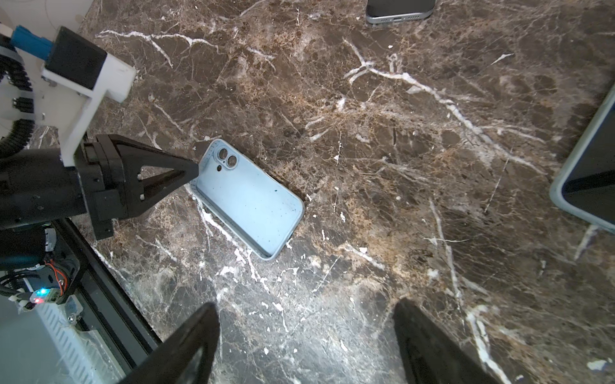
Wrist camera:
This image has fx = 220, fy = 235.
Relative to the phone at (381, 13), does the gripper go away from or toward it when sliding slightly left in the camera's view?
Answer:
Away from.
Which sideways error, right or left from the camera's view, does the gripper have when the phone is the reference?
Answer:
Left.
